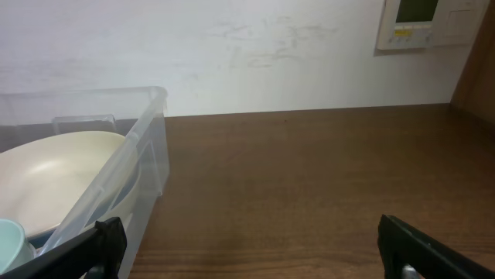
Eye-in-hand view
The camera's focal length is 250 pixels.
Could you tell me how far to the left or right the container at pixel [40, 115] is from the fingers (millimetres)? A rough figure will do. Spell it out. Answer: left: three hundred twenty millimetres
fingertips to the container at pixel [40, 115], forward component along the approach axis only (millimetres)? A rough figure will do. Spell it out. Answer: two hundred ninety-two millimetres
